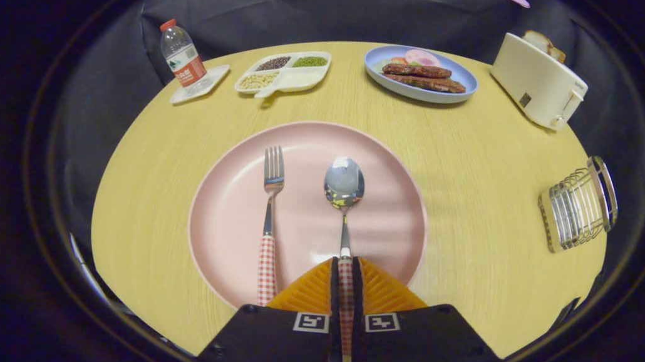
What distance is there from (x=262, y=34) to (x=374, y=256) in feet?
2.416

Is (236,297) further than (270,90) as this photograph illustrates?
No

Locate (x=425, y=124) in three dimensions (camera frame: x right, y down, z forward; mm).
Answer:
(132, -85, 228)

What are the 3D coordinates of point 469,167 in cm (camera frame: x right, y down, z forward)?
(16.7, -1.6, 18.6)

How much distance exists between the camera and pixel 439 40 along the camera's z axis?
1.331 ft

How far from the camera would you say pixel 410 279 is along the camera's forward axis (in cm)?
11.7

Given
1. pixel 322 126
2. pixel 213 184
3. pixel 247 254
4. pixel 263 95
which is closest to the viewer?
pixel 247 254

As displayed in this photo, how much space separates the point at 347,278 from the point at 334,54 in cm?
46.9

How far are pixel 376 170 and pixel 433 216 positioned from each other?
74mm

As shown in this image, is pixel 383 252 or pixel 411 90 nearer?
pixel 383 252

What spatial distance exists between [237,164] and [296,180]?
0.217 feet

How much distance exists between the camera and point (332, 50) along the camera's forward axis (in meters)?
0.380

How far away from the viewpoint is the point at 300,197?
0.182 m

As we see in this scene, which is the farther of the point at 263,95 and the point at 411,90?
the point at 263,95

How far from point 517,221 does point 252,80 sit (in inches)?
18.05

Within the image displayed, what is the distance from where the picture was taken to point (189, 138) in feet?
0.845

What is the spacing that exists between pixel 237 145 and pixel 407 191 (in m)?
0.170

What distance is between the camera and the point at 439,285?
12.4 centimetres

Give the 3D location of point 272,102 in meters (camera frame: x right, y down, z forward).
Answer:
(-0.079, -0.134, 0.277)

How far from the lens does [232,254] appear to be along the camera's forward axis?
0.509ft

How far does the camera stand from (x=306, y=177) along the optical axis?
0.192m

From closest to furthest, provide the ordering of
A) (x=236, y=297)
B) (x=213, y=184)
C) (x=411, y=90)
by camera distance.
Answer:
(x=236, y=297)
(x=213, y=184)
(x=411, y=90)

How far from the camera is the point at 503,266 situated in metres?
0.117
